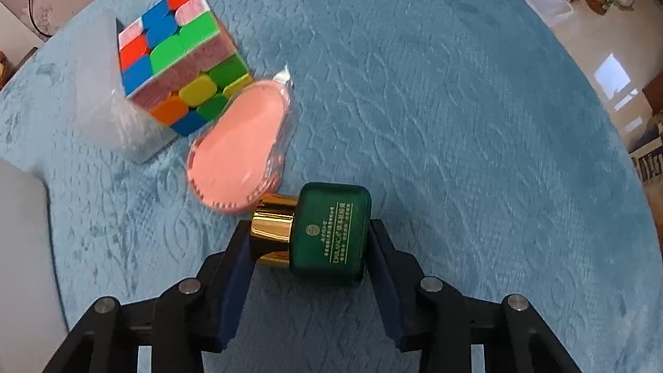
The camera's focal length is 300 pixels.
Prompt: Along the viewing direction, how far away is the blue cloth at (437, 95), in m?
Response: Roughly 0.15 m from the viewpoint.

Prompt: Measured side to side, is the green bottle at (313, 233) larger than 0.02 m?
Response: yes

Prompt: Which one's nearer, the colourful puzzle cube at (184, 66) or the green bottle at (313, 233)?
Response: The green bottle is nearer.

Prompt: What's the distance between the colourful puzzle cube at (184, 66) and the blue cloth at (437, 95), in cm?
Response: Roughly 13 cm in a straight line.

